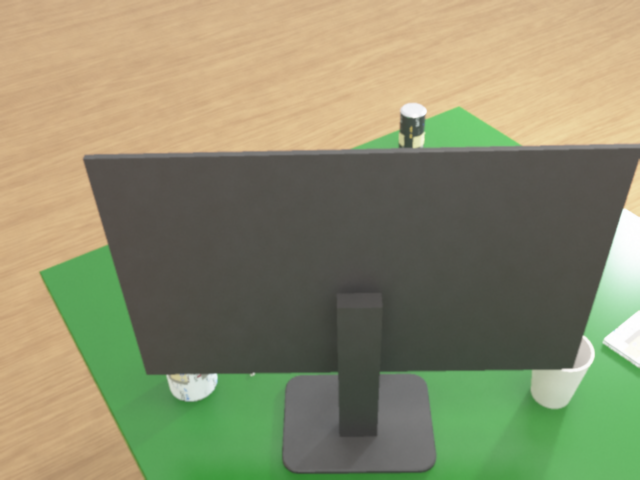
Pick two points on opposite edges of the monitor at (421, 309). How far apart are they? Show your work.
True span: about 58.4 cm
Opposite edges: (129, 315), (592, 306)
Apparent span = sqrt((592 - 129)^2 + (315 - 306)^2) = 463 px
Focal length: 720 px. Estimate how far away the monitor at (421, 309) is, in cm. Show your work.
Depth = focal length * true span / apparent span = 720 * 58.4 / 463 = 90.8 cm
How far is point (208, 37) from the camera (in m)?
3.794
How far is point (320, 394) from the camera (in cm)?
110.0
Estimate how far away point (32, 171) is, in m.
2.905
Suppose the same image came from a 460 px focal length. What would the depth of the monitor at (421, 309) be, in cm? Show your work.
Depth = focal length * true span / apparent span = 460 * 58.4 / 463 = 58.0 cm
